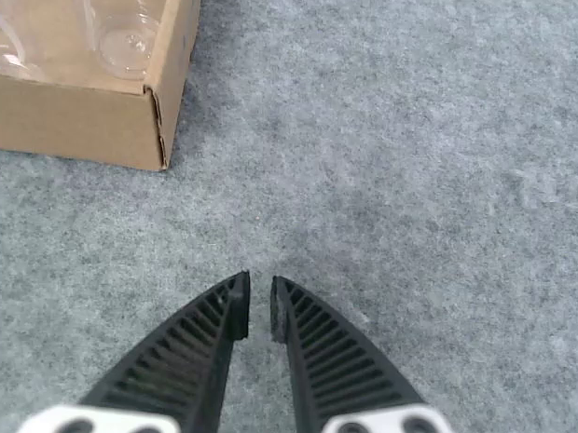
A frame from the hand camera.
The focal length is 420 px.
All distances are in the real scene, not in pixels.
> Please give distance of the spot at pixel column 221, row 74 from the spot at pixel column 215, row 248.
89 millimetres
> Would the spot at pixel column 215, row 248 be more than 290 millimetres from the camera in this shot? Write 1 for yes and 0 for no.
0
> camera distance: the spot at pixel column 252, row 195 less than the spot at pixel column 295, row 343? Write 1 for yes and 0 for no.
0
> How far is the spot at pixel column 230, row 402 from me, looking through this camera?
156 millimetres
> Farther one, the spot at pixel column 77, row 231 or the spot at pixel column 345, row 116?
the spot at pixel column 345, row 116
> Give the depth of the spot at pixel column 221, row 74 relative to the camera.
207 millimetres
